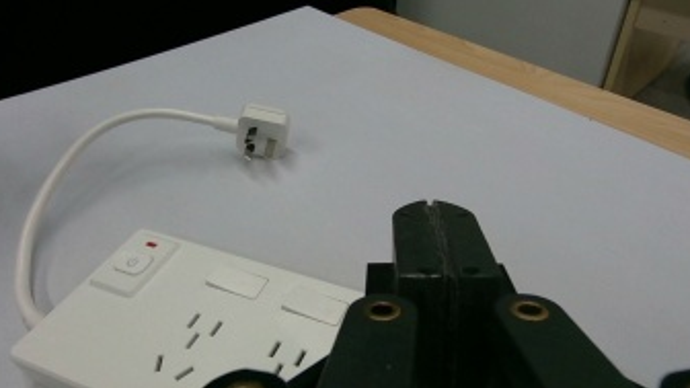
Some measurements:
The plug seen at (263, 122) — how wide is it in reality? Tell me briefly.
roughly 3.7 cm
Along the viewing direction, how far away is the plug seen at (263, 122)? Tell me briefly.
About 31.7 cm.
